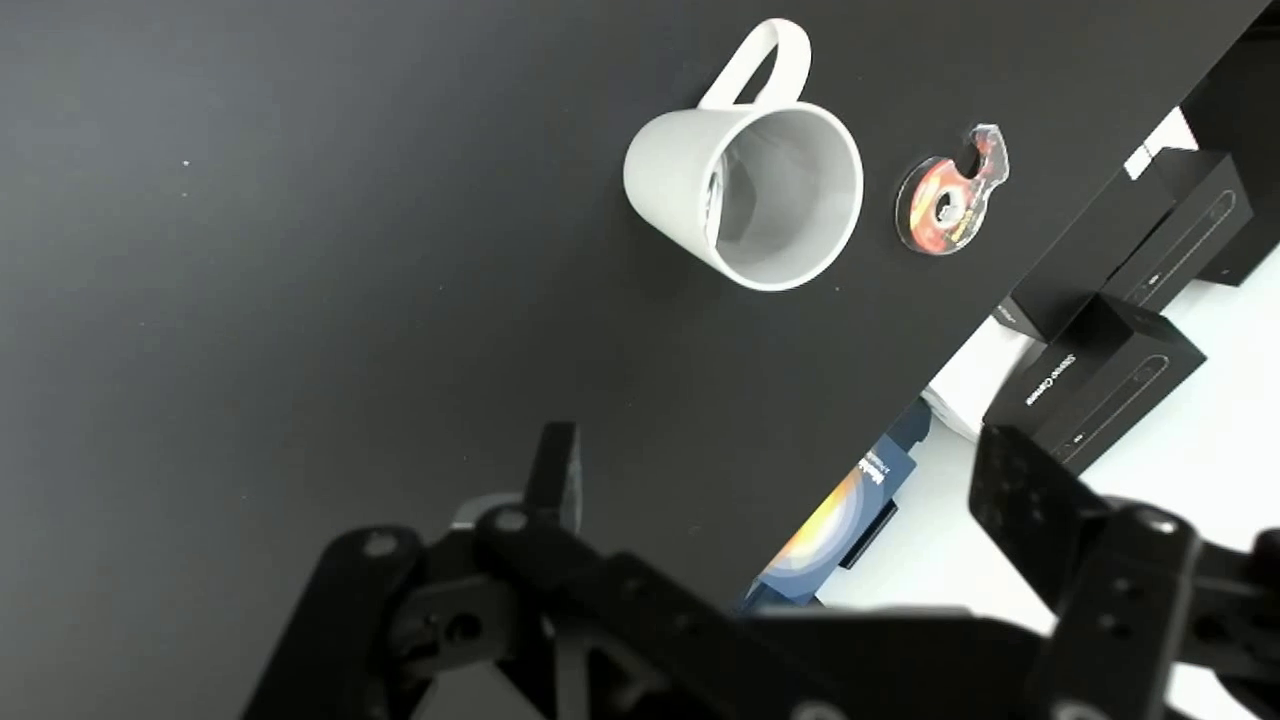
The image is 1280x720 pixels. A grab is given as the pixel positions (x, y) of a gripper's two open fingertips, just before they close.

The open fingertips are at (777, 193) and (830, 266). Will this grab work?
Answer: Yes

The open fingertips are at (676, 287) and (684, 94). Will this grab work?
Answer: No

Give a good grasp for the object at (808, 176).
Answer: [[718, 283], [722, 93]]

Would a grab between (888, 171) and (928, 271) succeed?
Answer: No

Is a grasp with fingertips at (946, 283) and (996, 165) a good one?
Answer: No

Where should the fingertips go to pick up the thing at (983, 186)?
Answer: [[936, 138], [958, 254]]

